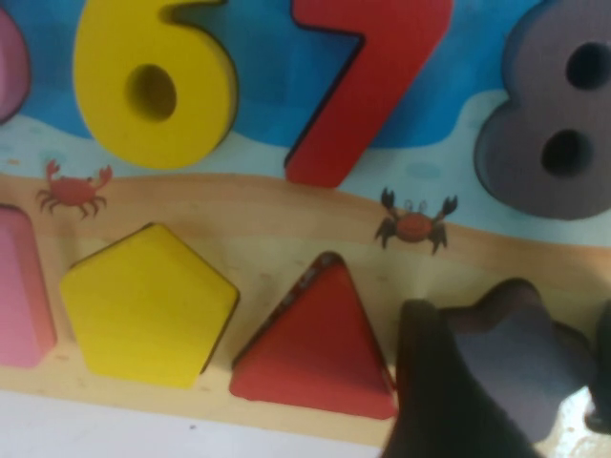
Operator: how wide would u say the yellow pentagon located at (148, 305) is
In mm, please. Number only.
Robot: 34
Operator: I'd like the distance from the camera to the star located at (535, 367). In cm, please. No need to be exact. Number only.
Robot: 12
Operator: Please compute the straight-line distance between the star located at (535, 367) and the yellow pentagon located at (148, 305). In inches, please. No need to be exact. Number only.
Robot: 3
